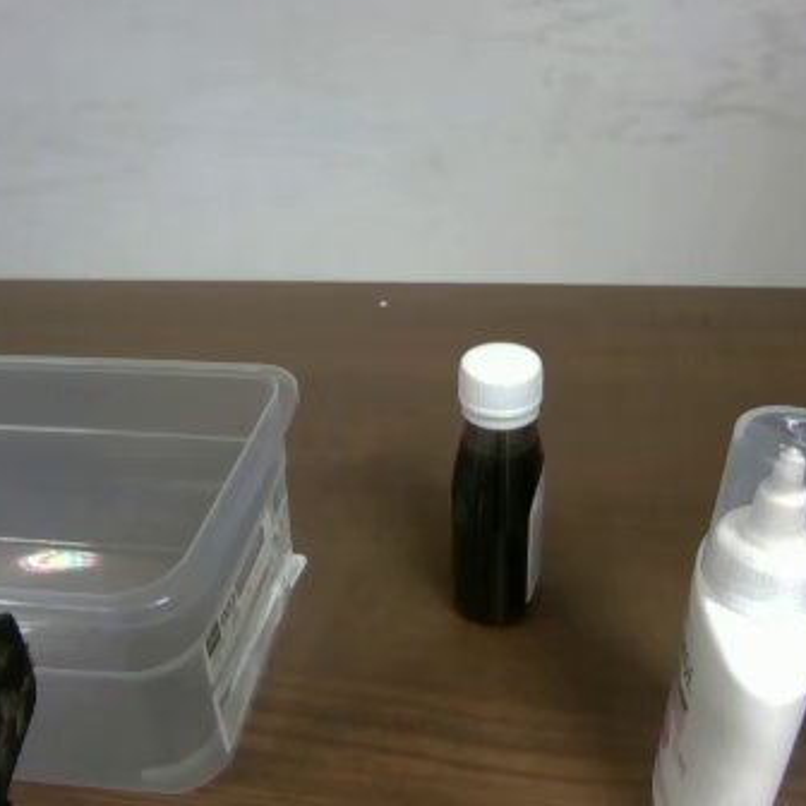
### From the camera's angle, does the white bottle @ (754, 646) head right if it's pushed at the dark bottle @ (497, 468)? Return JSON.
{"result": "no"}

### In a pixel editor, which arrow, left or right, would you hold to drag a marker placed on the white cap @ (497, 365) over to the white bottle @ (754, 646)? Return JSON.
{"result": "right"}

